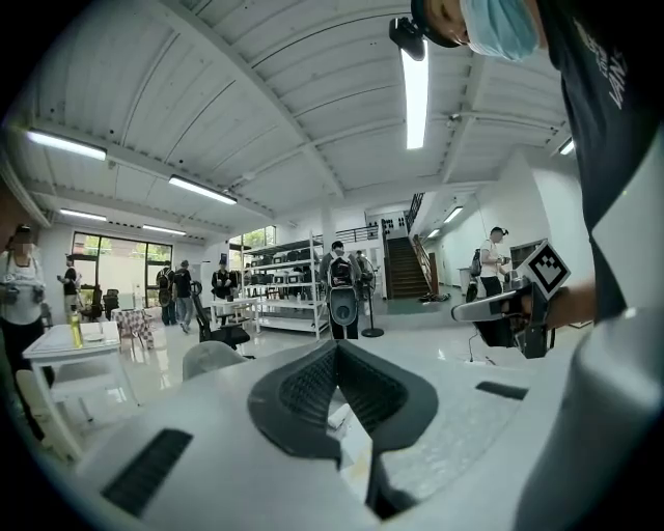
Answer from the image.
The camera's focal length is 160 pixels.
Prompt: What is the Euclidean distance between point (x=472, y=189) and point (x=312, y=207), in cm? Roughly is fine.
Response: 395 centimeters

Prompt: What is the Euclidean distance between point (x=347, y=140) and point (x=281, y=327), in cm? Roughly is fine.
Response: 348 centimeters

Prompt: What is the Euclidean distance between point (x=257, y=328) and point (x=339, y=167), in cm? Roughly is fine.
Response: 357 centimeters

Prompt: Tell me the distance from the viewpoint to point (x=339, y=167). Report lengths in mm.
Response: 2457 millimeters

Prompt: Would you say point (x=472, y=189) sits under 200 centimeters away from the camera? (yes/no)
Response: no

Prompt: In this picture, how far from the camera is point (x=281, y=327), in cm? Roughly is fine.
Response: 303 centimeters

